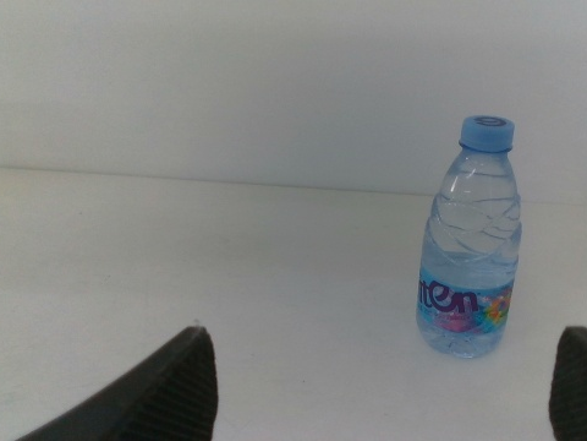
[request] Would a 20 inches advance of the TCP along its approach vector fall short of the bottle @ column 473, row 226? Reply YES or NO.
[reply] NO.
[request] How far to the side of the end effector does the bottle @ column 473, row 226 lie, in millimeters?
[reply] 66 to the right
